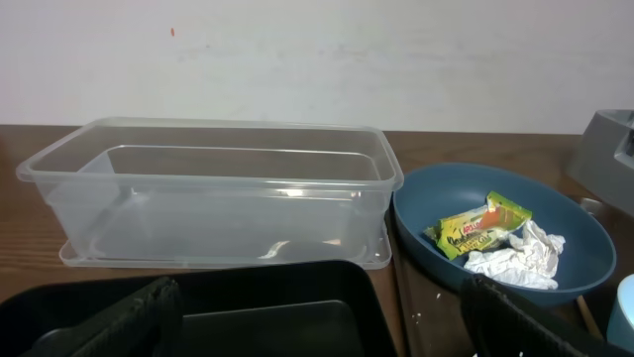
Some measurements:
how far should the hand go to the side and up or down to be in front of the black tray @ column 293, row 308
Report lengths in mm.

22 left; 150 down

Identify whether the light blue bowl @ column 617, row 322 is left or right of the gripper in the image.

right

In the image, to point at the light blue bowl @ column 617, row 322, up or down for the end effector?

down

